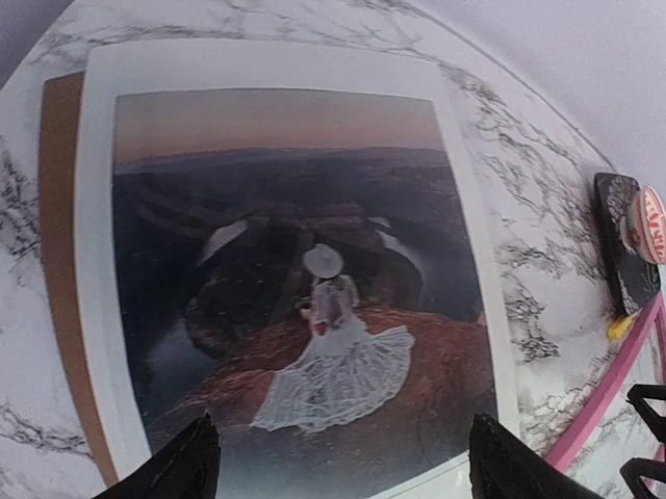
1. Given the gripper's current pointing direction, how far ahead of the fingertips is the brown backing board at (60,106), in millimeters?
In the gripper's forward direction, the gap from the tips to the brown backing board at (60,106) measures 140mm.
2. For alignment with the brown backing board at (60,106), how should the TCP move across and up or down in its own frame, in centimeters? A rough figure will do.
To center the brown backing board at (60,106) on the tool axis, the gripper moves 20cm left and 11cm up.
